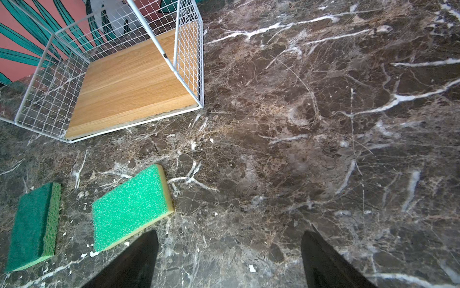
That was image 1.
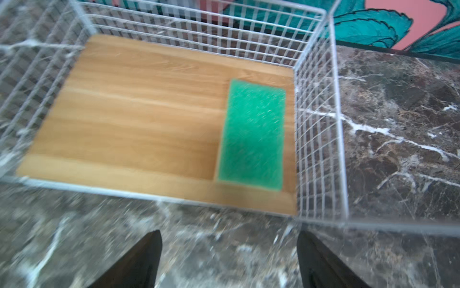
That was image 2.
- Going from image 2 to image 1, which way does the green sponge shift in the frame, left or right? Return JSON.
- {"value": "left"}
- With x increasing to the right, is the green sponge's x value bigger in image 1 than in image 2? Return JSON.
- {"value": "no"}
